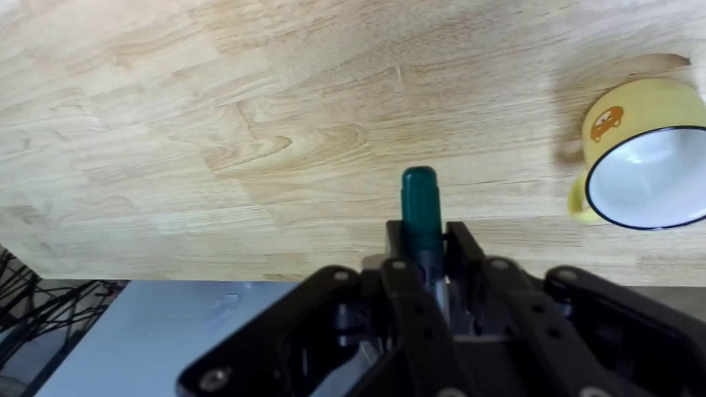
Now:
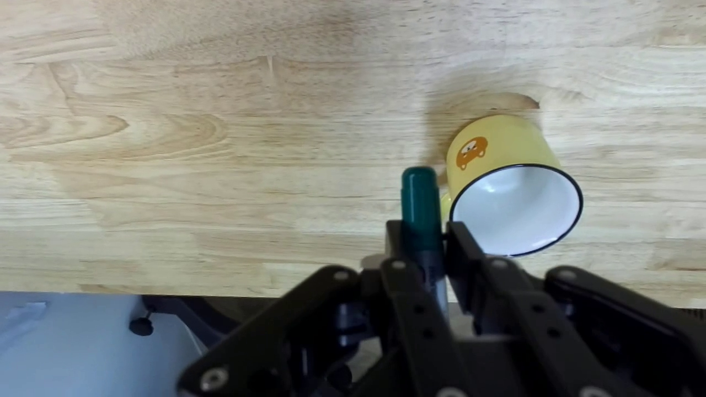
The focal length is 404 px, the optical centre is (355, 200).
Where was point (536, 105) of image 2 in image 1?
[686, 61]
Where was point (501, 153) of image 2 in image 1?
[639, 120]
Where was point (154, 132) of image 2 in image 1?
[310, 145]
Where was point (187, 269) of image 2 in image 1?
[344, 259]
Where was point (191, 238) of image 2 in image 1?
[345, 231]
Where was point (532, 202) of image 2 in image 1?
[691, 168]
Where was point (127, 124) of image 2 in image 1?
[290, 141]
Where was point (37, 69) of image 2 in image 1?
[229, 109]
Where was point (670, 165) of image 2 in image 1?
out of view
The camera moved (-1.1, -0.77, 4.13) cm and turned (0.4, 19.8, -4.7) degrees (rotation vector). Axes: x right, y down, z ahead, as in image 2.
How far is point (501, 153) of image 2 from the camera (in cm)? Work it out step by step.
Match in image 1: (639, 120)
Lens distortion: small
Corrected for the turn = (639, 120) rotated by (-0.4, -19.8, 4.7) degrees = (470, 150)
Disparity in x = 470 - 501 = -31 px
Pixels from centre = 470 - 355 = 115 px
Depth = (focal length × move right - pixels from centre × move ahead) / disparity = (404 × (-1.1) - 115 × 4.13) / (-31) = (-444.4 - 474.95) / (-31) = -919.35 / (-31) = 29.7 cm
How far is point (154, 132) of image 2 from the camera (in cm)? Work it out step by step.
Match in image 1: (310, 145)
Lens distortion: small
Corrected for the turn = (310, 145) rotated by (-0.4, -19.8, 4.7) degrees = (162, 132)
Disparity in x = 162 - 154 = 8 px, too small to triangulate
Depth by eye ≈ 38.6 cm
